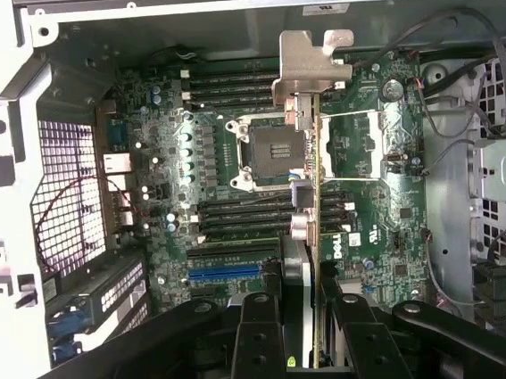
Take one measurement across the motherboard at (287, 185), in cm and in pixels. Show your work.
Actual size: about 30.3 cm
Edges: (109, 193), (422, 179)
Apparent size = sqrt((422 - 109)^2 + (193 - 179)^2) = 313 px
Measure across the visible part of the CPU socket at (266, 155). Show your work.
Actual size: about 7.4 cm
Edges: (263, 114), (270, 190)
Apparent size = sqrt((270 - 263)^2 + (190 - 114)^2) = 76 px
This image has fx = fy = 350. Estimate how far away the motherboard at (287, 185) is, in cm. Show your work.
Distance from the camera = focal length * actual size / apparent size = 350 * 30.3 / 313 = 33.9 cm
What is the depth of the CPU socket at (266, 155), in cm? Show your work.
Distance from the camera = focal length * actual size / apparent size = 350 * 7.4 / 76 = 34.1 cm
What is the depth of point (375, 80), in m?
0.344
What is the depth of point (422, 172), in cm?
33.8
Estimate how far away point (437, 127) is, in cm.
36.0
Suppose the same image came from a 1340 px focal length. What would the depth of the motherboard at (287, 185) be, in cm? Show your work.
Distance from the camera = focal length * actual size / apparent size = 1340 * 30.3 / 313 = 129.7 cm
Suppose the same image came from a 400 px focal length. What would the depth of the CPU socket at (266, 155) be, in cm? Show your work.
Distance from the camera = focal length * actual size / apparent size = 400 * 7.4 / 76 = 38.9 cm
